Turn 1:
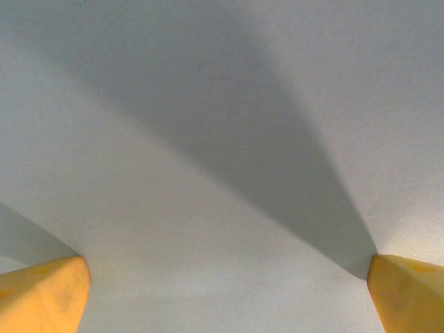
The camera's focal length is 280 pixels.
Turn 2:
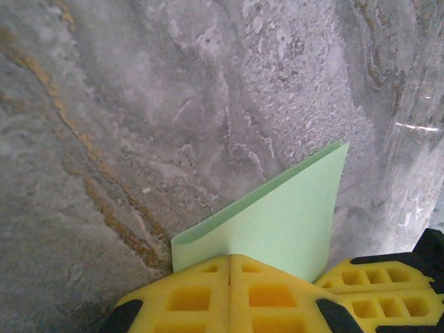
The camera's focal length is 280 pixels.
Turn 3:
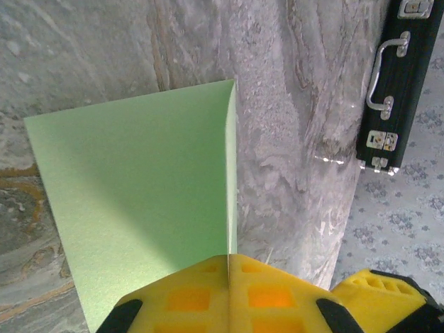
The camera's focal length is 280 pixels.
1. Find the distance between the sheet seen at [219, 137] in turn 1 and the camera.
73 millimeters.
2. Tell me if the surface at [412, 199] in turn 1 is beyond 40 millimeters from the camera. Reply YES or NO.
YES.
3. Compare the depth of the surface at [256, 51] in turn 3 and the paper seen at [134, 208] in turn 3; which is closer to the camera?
The paper seen at [134, 208] in turn 3.
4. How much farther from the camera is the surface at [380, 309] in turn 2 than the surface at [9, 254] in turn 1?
43 millimeters.
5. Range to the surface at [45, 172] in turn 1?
78 millimeters.
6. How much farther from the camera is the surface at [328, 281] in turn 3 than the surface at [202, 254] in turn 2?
497 millimeters.
